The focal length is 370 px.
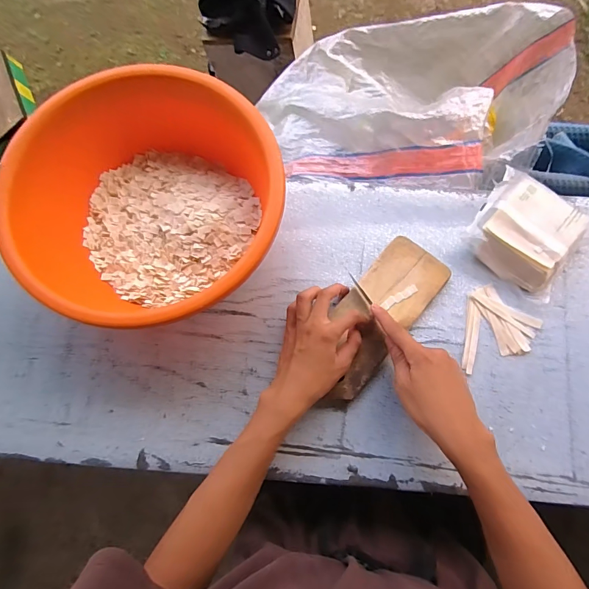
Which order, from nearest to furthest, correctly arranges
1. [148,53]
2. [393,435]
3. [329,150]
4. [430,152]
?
[393,435], [430,152], [329,150], [148,53]

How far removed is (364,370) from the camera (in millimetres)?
446

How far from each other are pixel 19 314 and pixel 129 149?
27.7 cm

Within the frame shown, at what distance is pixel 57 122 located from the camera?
470 mm

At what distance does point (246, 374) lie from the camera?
47.7 cm

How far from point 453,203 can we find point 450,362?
246mm

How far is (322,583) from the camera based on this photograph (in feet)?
1.08

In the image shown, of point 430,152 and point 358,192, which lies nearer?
point 358,192

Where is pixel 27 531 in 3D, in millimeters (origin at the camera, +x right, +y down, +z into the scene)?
(-851, 770, 1191)

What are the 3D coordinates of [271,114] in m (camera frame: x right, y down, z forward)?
(-0.038, -0.343, 0.765)

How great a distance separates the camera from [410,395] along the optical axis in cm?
37.5

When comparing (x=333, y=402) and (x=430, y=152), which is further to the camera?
(x=430, y=152)

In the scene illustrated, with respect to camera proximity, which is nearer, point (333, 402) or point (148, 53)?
point (333, 402)

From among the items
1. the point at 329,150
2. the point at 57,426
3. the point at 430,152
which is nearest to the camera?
the point at 57,426

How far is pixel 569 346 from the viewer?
437 millimetres

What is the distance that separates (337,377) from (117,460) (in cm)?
29.2

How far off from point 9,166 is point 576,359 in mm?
707

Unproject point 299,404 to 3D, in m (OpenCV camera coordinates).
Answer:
(0.008, 0.125, 0.403)

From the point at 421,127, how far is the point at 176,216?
0.38m

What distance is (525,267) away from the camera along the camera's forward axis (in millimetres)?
457

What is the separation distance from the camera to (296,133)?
71.1 cm

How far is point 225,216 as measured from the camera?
0.50m

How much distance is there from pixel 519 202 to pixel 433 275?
143mm
